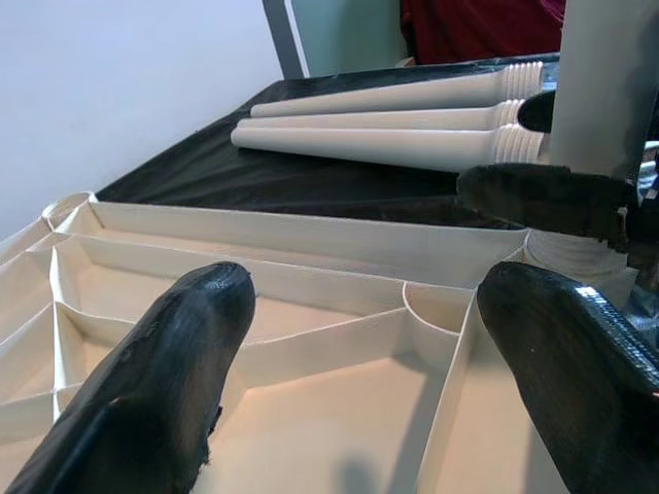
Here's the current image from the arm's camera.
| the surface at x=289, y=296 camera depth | 25.6cm |
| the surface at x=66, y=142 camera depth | 49.2cm |
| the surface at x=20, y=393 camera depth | 24.4cm |
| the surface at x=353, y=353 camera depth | 20.5cm |
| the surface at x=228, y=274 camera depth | 9.0cm |
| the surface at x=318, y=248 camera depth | 29.2cm |
